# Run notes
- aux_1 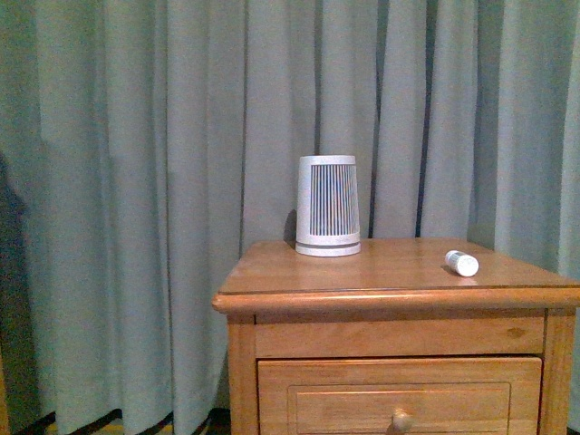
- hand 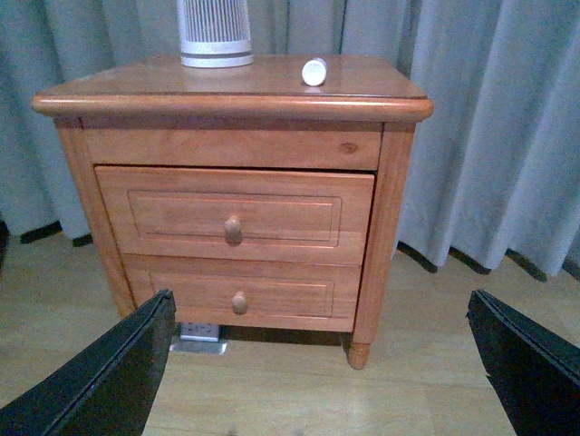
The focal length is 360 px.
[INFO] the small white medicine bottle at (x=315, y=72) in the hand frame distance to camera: 462 mm.
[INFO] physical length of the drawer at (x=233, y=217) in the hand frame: 380 mm.
